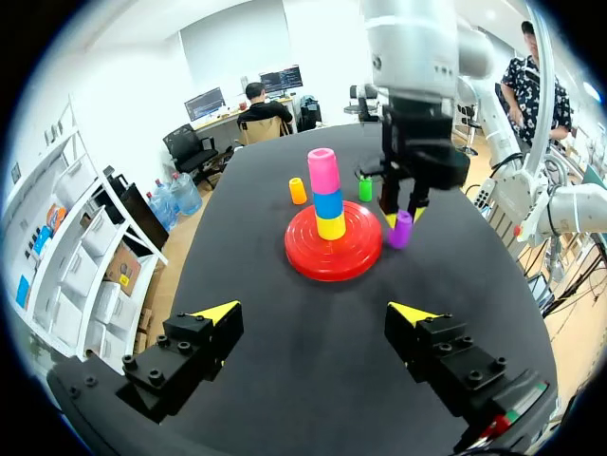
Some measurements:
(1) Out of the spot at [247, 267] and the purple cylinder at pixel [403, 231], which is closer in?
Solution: The purple cylinder at pixel [403, 231]
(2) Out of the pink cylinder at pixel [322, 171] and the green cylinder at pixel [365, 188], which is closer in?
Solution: The pink cylinder
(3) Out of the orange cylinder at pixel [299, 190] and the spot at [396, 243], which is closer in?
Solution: The spot at [396, 243]
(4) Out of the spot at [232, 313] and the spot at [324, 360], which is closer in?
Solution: The spot at [232, 313]
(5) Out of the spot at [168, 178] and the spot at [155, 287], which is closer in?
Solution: The spot at [155, 287]
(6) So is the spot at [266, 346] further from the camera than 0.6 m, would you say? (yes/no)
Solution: No
